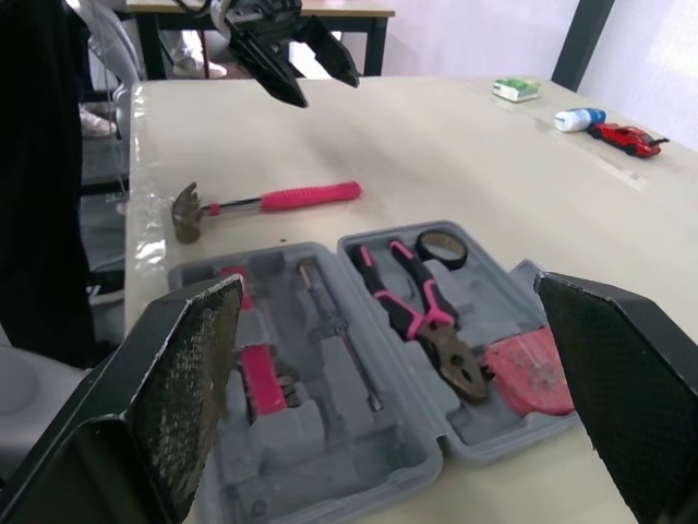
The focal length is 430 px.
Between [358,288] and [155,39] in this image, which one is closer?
[358,288]

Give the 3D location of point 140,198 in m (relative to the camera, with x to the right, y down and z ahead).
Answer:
(-0.207, -0.059, 0.420)

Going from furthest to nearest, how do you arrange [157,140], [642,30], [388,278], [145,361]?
[642,30]
[157,140]
[388,278]
[145,361]

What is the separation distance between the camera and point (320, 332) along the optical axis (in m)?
0.286

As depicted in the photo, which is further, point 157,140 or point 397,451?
point 157,140

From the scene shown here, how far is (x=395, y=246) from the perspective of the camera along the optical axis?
1.152ft

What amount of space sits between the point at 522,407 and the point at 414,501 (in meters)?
0.085

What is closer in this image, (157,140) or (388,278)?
(388,278)

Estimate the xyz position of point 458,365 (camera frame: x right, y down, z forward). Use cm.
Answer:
(6.9, 6.8, 27.0)

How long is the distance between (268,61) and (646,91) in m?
0.721

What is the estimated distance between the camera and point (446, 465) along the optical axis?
0.755 feet

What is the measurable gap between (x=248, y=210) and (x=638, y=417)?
38.0 centimetres

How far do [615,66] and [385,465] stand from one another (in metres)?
0.878

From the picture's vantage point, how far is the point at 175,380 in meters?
0.066

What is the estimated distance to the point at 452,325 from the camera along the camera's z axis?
28.9cm

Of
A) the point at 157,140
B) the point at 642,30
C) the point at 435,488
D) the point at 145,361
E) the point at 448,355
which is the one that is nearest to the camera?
the point at 145,361

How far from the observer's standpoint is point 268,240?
37.7cm

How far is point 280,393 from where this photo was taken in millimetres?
241

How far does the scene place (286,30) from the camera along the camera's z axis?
0.370 metres

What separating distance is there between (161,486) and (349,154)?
0.488 meters

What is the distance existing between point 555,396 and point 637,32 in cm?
80.0

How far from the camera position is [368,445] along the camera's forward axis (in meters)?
0.229

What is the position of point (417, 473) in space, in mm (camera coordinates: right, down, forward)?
(34, 108, 212)
